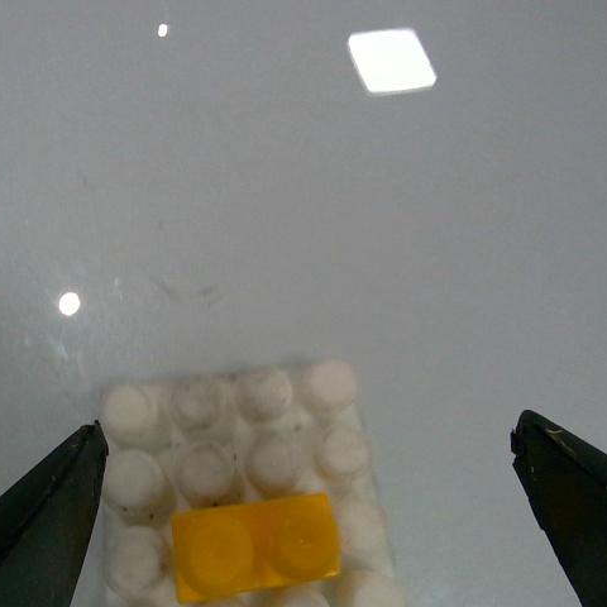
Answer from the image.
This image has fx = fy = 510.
Operator: In the end effector's frame, where vertically is the yellow block compared with the gripper's line of pointing?
[A] up: 3.5 inches [B] down: 3.5 inches
Robot: B
Operator: The yellow block: still ahead of the fingertips after they advance 0.5 inches in the direction they face?
[A] No [B] Yes
Robot: B
